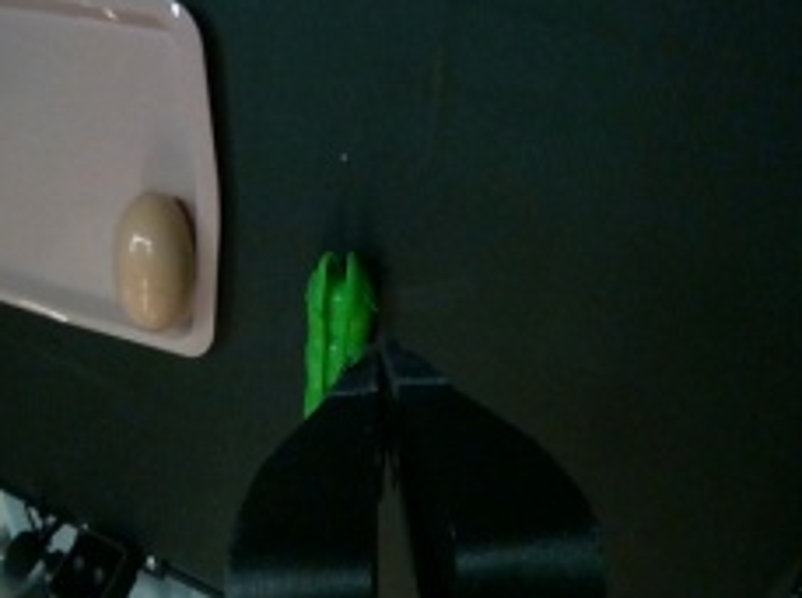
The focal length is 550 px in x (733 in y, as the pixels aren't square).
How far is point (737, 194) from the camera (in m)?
0.227
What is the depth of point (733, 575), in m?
0.272
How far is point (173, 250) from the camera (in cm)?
30.4
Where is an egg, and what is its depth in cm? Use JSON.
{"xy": [155, 239], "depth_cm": 29.9}
